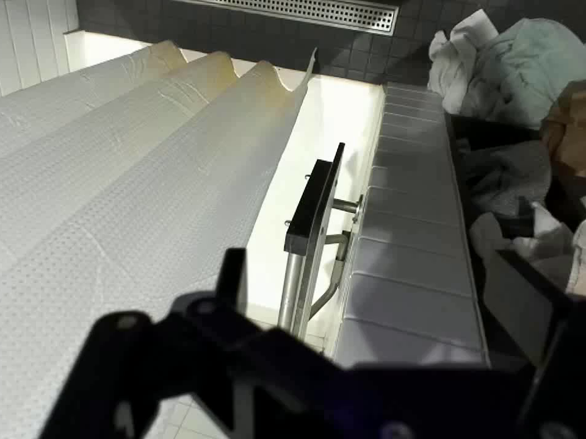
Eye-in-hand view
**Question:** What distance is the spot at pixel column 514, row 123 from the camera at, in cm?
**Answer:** 113.8 cm

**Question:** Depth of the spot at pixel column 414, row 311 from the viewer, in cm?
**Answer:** 47.3 cm

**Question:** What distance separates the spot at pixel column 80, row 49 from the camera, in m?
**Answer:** 1.408 m

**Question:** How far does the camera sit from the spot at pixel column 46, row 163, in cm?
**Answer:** 65.0 cm

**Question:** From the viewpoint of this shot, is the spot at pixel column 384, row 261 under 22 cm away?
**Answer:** No

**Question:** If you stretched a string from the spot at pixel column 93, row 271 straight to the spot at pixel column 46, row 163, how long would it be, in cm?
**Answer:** 23.4 cm

